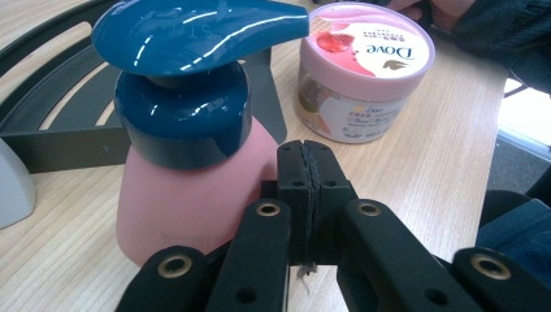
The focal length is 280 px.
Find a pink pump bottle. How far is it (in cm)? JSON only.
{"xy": [166, 206], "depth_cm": 9.3}
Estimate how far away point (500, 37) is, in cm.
29.8
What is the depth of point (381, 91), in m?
0.187
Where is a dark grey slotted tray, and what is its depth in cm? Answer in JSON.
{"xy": [77, 144], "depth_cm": 18.5}
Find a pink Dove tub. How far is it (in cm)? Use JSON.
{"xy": [365, 48], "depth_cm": 19.6}
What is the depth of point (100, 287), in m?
0.161
